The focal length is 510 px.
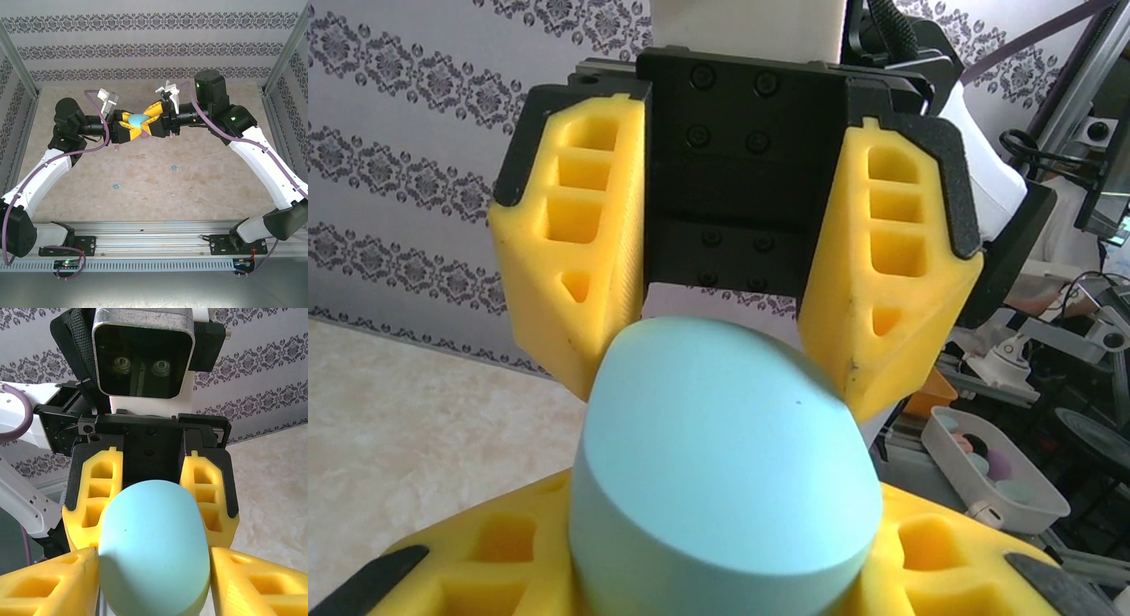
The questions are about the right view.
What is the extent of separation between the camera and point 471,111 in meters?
0.64

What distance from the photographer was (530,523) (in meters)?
0.07

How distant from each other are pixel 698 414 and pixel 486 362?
0.78 meters

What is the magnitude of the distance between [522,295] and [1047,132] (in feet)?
2.65

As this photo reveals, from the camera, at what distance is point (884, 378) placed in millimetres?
86

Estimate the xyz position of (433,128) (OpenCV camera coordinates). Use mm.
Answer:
(-359, -238, 649)

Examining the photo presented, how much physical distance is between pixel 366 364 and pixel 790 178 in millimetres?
678

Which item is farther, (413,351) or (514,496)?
(413,351)

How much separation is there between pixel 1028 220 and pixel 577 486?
42.5 cm

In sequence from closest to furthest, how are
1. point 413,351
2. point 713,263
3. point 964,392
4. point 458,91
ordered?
point 713,263 < point 458,91 < point 413,351 < point 964,392

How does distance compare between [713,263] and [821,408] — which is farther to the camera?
[713,263]

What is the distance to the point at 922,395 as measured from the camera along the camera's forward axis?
1013 mm

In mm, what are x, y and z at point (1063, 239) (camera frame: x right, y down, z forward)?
(419, -86, 592)

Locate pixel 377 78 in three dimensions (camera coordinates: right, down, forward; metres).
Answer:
(-0.412, -0.289, 0.619)

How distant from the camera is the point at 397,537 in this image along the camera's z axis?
0.45m

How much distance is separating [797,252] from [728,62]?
5.8 centimetres

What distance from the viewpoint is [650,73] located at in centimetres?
12.7

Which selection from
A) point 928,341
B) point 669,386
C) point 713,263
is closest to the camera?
point 669,386

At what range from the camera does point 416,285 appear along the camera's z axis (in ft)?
2.42

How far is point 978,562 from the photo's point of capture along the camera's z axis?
0.203 feet

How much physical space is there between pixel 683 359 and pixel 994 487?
0.94 m

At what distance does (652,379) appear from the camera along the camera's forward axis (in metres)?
0.07

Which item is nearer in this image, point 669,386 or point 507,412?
point 669,386
